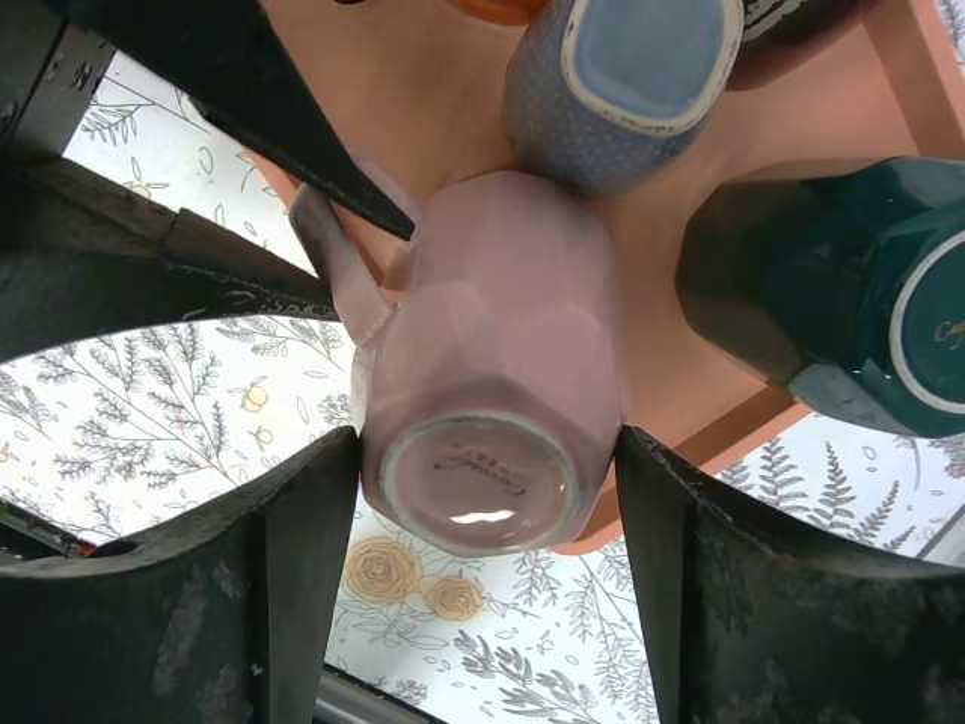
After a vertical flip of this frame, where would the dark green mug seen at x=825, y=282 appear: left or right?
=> Right.
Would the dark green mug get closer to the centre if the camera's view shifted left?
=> No.
